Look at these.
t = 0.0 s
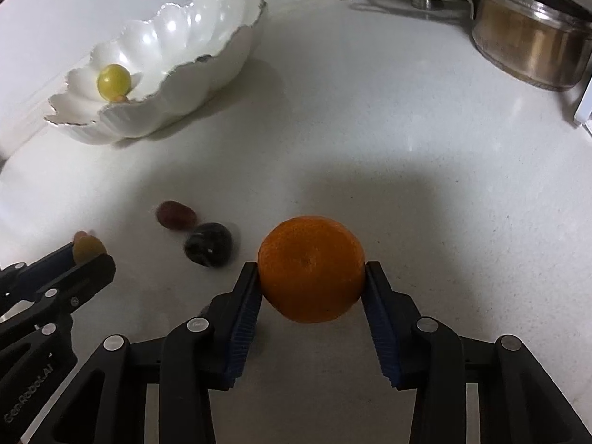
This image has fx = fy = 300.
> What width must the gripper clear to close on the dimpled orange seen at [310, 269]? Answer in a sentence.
The width across the dimpled orange seen at [310, 269] works out to 4.1 centimeters.
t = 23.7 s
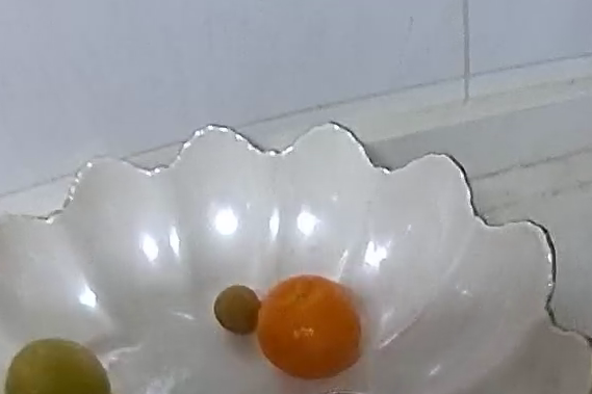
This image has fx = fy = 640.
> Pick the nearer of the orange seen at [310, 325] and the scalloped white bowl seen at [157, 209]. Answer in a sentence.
Of the orange seen at [310, 325] and the scalloped white bowl seen at [157, 209], the lower depth value goes to the orange.
